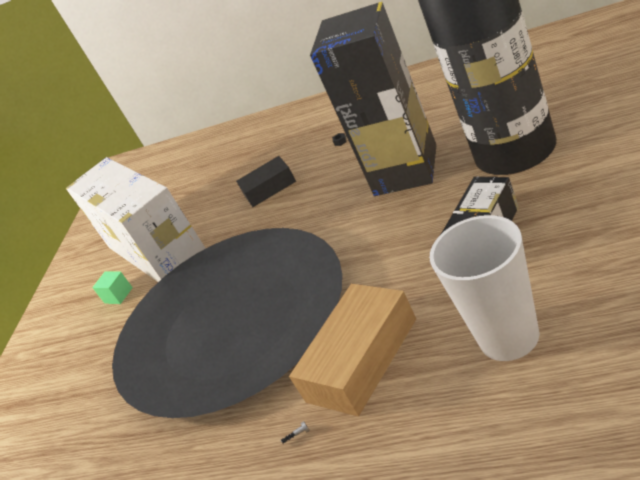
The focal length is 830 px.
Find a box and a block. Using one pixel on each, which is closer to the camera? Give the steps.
Box: pixel (375, 99), depth ≈ 82.8 cm
Block: pixel (354, 348), depth ≈ 69.2 cm
Comparison: 69.2 < 82.8
Closer to the camera: block
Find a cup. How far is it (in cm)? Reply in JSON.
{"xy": [491, 293], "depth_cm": 60.9}
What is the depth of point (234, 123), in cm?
118.7
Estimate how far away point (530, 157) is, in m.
0.83
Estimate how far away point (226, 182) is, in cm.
106.7
